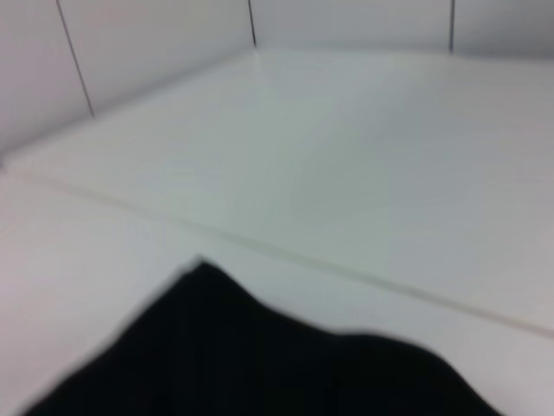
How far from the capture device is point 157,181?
0.63 m

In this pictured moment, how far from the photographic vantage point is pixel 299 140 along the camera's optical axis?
68.1 cm

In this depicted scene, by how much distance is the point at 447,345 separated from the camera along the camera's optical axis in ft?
1.11

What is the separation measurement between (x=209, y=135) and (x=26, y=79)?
0.874 ft

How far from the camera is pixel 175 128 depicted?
79.1 centimetres

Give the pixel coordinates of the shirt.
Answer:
[259,354]

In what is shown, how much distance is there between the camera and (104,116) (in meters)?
0.85

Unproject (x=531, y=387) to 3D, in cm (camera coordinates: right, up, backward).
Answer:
(14.2, -10.2, -30.3)

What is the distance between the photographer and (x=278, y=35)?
1.01m

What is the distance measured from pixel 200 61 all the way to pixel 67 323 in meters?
0.65

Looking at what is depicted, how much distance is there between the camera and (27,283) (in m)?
0.48

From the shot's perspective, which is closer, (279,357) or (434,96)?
(279,357)

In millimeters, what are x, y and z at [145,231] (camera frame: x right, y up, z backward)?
(-137, -22, -529)

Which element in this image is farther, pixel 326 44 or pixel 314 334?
pixel 326 44

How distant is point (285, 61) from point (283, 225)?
0.61 meters

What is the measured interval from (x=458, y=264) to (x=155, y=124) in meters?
0.56

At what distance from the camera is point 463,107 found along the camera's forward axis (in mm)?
704
